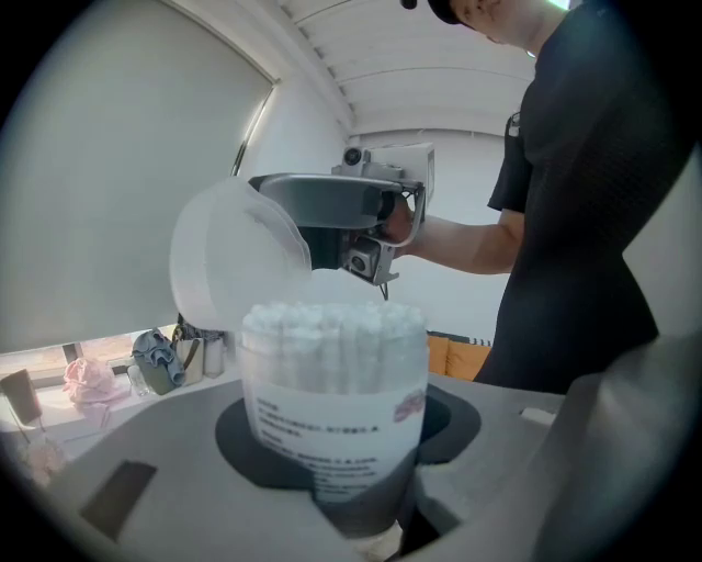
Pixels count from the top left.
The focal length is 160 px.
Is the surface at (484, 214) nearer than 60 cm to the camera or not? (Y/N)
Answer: N.
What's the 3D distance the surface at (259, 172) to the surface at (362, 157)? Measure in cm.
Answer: 106.6 cm.
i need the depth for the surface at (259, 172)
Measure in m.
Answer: 0.849 m.
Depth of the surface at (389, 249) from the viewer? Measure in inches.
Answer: 6.7 in.
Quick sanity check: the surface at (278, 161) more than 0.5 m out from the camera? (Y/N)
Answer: Y.
